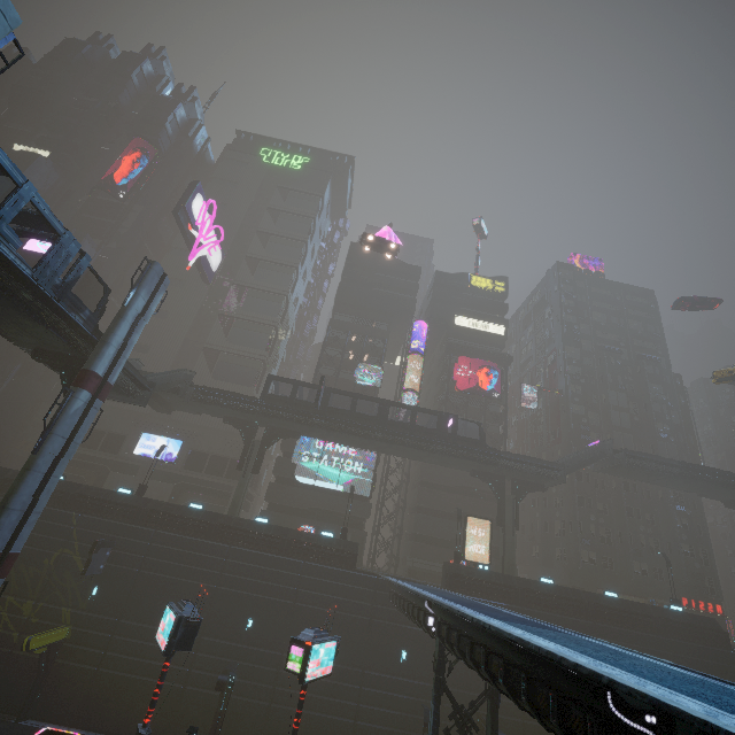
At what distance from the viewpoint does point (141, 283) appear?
22797mm

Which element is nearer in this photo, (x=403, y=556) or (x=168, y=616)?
(x=168, y=616)

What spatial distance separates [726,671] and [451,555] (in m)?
22.5

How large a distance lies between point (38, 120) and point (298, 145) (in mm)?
47841

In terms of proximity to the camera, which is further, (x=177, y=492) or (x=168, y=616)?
(x=177, y=492)

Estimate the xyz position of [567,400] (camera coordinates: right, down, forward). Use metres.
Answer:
(27.13, 4.43, 49.75)

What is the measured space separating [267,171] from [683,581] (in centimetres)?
8747

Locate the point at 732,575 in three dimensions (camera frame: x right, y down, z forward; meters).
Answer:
(68.15, 38.96, 68.69)

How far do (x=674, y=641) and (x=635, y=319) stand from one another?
4601 cm

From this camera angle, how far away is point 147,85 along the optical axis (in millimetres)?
77250

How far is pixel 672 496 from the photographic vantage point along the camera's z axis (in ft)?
149

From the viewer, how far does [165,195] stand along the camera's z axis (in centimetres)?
6788

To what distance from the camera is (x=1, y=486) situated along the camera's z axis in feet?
97.6

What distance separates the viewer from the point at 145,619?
87.7 ft

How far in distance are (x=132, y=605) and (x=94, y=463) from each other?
24.5m

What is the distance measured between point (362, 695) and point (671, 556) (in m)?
39.5

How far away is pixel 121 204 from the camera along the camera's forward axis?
62188 millimetres

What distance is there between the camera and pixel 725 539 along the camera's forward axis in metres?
71.4

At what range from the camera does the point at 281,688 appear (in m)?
25.8

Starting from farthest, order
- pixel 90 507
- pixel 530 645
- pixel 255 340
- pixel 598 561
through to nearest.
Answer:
pixel 255 340 > pixel 598 561 > pixel 90 507 > pixel 530 645

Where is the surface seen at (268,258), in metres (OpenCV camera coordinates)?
(-16.63, -18.17, 61.53)

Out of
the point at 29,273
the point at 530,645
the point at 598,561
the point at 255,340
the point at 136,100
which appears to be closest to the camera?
the point at 530,645

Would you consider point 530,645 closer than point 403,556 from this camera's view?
Yes
